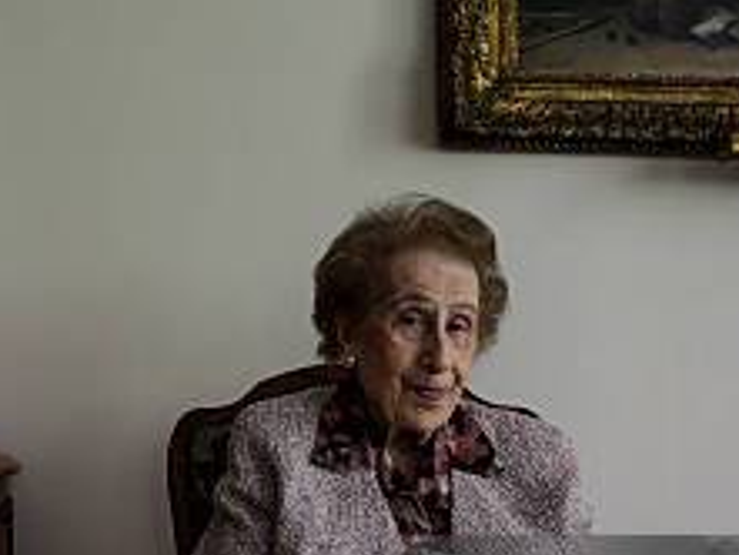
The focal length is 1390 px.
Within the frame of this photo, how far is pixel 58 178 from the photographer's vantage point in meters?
2.60

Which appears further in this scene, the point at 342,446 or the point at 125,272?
the point at 125,272

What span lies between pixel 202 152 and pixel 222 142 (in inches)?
1.7

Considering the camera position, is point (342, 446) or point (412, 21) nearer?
point (342, 446)

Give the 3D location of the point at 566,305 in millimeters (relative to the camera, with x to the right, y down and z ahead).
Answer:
(374, 58, 2737)

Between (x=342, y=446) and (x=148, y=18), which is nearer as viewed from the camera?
(x=342, y=446)

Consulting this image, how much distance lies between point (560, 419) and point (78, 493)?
0.93 meters

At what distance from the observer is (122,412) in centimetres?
258

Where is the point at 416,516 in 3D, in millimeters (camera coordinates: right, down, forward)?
(66, 337, 1962)

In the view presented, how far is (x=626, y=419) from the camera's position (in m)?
2.73

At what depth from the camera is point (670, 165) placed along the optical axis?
9.18 feet

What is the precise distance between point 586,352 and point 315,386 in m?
0.71

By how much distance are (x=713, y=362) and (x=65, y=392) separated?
49.1 inches

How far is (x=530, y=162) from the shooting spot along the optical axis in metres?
2.74

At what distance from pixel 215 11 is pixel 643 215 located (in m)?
0.91

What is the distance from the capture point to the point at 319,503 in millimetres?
1911

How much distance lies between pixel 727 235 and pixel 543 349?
0.42 meters

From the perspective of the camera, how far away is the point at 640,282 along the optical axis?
2.76 metres

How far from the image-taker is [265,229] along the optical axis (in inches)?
104

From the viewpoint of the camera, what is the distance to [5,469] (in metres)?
2.31

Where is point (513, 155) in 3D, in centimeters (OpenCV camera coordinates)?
(27, -23, 274)
